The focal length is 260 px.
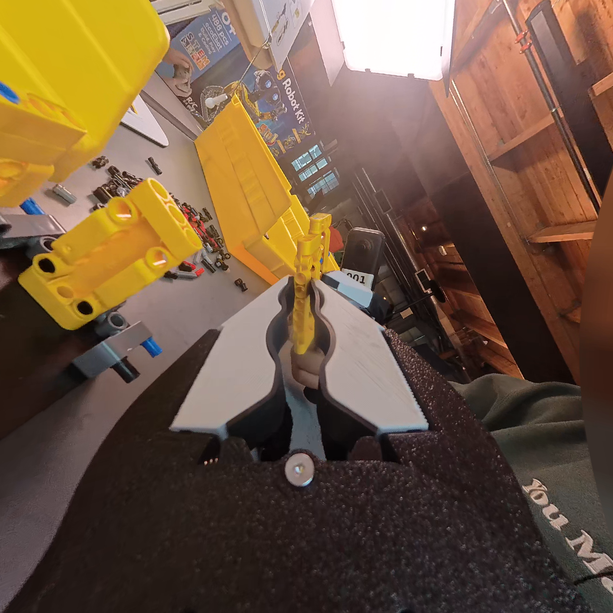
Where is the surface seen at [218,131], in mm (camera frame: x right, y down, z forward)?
(-141, -281, 412)

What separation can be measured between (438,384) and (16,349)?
0.404 feet

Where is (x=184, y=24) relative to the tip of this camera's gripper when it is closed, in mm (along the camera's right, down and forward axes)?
(-198, -444, 266)

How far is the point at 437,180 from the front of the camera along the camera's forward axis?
3848 millimetres

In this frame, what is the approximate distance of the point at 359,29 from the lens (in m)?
0.558

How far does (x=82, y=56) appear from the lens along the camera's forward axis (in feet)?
0.323

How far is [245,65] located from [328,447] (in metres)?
0.664

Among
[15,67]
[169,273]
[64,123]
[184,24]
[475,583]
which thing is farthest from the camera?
[184,24]

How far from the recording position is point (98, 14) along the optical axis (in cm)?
9.5

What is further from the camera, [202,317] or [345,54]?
[345,54]

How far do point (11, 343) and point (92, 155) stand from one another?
0.085m

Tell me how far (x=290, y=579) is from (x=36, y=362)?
0.297 ft

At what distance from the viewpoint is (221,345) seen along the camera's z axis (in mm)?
89

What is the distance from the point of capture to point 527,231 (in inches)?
139.17

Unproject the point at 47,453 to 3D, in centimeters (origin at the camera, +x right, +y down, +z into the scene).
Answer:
(-8.8, 5.0, 8.8)

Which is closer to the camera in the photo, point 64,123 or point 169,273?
point 64,123

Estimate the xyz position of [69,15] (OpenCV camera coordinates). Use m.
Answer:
(-0.087, -0.107, 0.094)

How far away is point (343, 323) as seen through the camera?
100 millimetres

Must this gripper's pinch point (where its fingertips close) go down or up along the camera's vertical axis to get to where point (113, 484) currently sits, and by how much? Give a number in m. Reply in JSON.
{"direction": "down", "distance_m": 0.051}

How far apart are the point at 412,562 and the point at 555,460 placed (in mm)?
331

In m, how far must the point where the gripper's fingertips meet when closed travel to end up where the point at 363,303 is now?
0.067

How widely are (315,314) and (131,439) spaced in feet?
0.251

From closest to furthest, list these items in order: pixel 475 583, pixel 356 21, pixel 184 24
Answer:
pixel 475 583, pixel 184 24, pixel 356 21

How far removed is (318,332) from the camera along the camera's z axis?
0.362 feet

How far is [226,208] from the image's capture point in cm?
35.0

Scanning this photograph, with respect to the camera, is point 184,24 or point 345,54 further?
point 345,54

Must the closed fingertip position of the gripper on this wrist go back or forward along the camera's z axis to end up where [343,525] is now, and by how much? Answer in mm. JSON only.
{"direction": "back", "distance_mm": 108}
